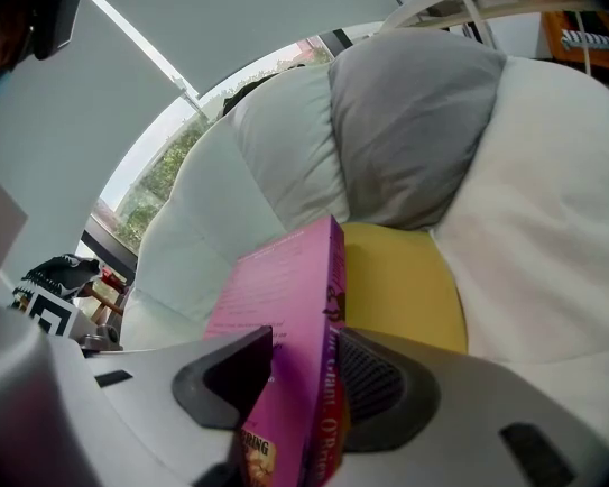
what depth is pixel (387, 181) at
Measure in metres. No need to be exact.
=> 0.17 metres.
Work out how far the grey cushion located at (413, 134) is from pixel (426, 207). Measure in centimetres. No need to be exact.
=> 8 centimetres.
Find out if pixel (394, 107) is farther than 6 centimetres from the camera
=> Yep.
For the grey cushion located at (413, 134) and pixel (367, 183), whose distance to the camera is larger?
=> Pixel (367, 183).
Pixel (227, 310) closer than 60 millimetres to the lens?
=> Nope.
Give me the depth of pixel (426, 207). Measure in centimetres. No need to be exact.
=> 16 centimetres.
